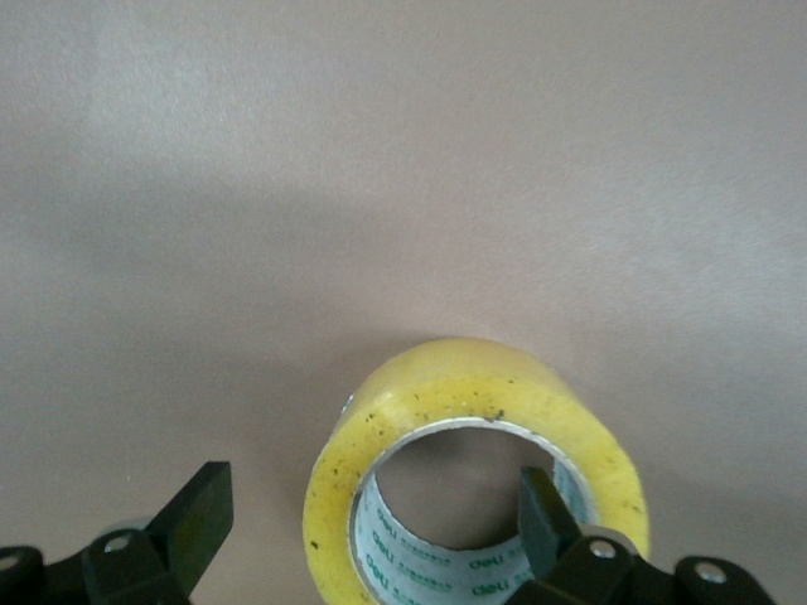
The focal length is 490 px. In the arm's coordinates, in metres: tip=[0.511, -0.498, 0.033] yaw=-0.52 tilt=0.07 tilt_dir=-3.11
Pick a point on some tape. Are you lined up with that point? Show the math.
Tape: at (452, 383)
Spot straight below the gripper: (376, 492)
Error right in the image ≈ 0.025 m
Error up in the image ≈ 0.043 m
Image right, in the arm's axes = (cos(yaw), sin(yaw)) = (cos(-0.52), sin(-0.52)) = (0.868, -0.497)
Image up, in the arm's axes = (-sin(yaw), cos(yaw)) = (0.497, 0.868)
Move = error right · image right + error up · image up = 0.025 · (0.868, -0.497) + 0.043 · (0.497, 0.868) = (0.043, 0.025) m
Target = tip + move = (0.511, -0.498) + (0.043, 0.025) = (0.554, -0.473) m
Distance to move = √(0.043² + 0.025²) = 0.050 m
Lined up (within 0.02 m)? 0.050 ≥ 0.02, so no
